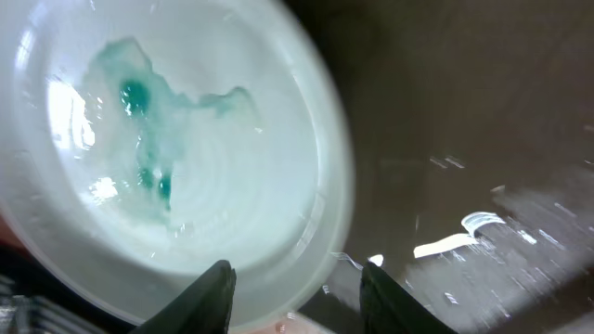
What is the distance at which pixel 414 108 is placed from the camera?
0.126m

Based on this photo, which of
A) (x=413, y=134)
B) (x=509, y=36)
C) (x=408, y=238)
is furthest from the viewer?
(x=408, y=238)

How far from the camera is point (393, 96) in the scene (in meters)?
0.126

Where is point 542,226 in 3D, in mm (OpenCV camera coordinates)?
(108, 27, 130)

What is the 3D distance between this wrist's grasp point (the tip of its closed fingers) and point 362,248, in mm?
77

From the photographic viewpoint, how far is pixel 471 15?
108 mm

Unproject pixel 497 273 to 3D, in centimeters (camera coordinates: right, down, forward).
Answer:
(9.9, 5.2, 14.5)

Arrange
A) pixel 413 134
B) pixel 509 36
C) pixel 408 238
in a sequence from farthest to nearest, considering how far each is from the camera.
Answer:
pixel 408 238
pixel 413 134
pixel 509 36

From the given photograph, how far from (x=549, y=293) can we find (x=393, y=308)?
12.9cm

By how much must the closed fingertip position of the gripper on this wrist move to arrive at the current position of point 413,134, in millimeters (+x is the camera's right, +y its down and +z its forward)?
(52, -49, 36)

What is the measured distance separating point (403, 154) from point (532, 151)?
4.9 cm

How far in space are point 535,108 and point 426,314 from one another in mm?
98

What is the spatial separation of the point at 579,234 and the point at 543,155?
0.040 metres

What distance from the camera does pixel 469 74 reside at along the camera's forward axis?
11.5 centimetres

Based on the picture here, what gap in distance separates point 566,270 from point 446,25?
4.77 inches

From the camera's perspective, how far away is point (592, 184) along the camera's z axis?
118 millimetres

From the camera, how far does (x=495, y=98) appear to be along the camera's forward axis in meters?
0.116

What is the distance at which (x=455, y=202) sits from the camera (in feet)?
0.450

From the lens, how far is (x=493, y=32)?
0.108m

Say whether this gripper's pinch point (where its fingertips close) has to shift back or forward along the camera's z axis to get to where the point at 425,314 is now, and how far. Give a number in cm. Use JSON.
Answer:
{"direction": "back", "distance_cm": 3.3}

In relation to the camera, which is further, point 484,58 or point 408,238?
point 408,238

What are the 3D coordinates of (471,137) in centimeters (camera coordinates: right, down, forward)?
(7.4, -1.2, 12.4)

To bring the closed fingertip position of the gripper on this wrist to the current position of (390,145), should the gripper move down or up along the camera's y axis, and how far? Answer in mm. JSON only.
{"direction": "up", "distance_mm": 44}

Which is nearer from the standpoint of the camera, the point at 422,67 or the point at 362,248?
the point at 422,67

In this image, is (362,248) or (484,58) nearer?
(484,58)

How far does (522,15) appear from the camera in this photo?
104mm

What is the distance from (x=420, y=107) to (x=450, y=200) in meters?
0.046
